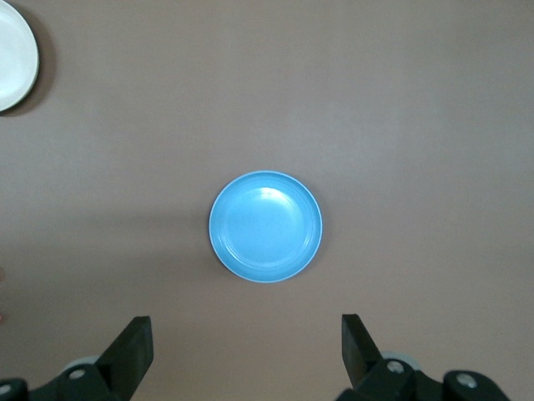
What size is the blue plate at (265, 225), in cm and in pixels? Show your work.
Real span ≈ 19.8 cm
Edge pixels: (209, 226), (322, 226)
Apparent span = 322 - 209 = 113 px
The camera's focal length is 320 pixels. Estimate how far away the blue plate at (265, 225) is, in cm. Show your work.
Depth = focal length · real span / apparent span = 320 · 19.8 / 113 = 56.1 cm
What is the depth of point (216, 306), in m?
0.600
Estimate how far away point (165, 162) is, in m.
0.580
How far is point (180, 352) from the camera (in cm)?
60.8
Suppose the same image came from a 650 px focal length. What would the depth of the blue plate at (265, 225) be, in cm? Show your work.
Depth = focal length · real span / apparent span = 650 · 19.8 / 113 = 113.9 cm
